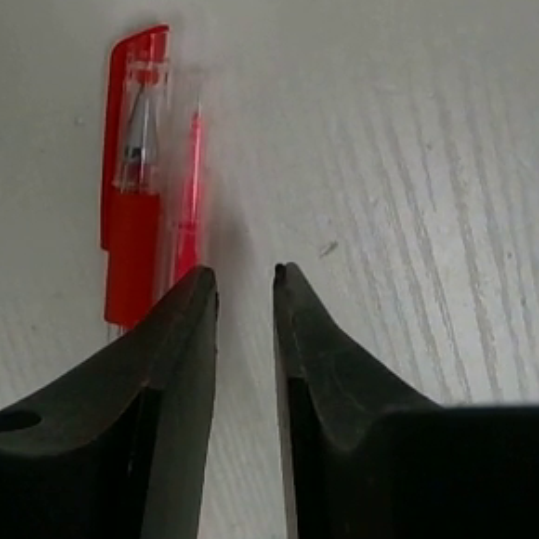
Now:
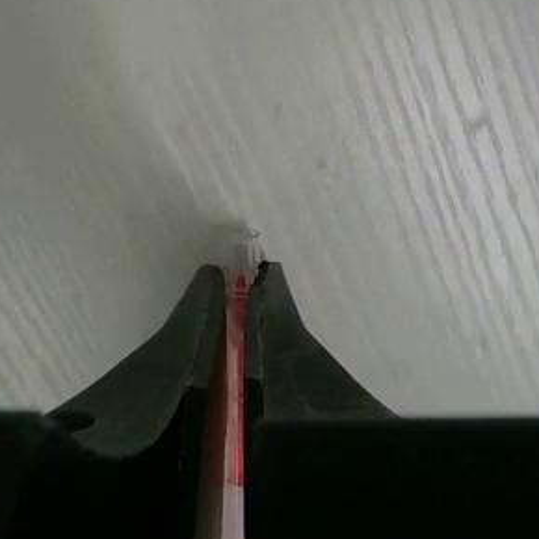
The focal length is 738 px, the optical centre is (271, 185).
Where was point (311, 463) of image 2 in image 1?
on the gripper
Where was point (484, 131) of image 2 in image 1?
out of view
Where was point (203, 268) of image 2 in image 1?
on the gripper
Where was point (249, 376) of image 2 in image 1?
on the gripper
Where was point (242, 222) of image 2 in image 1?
hidden
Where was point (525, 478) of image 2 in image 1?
on the gripper
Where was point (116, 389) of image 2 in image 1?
on the gripper
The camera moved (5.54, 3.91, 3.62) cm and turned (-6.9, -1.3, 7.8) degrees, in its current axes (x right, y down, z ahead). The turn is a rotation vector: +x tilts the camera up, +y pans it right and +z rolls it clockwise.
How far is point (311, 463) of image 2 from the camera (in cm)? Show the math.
In image 1: it moves with the camera, so can't triangulate
Estimated depth ≈ 3.2 cm
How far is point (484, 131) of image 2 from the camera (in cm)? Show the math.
In image 1: out of view, so can't triangulate
Estimated depth ≈ 15.1 cm
